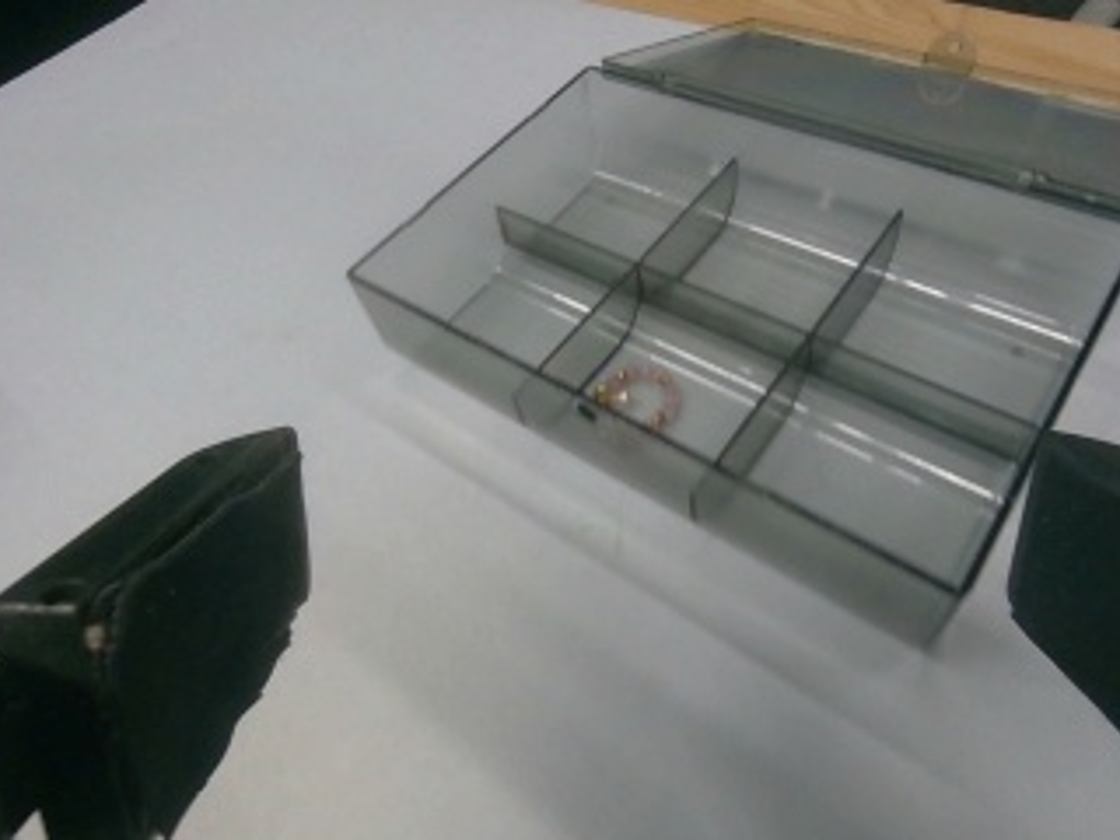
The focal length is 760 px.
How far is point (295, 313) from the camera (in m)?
0.285
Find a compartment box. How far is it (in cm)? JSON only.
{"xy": [768, 271], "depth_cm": 25.7}
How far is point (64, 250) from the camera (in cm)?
33.1
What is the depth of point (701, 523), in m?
0.206
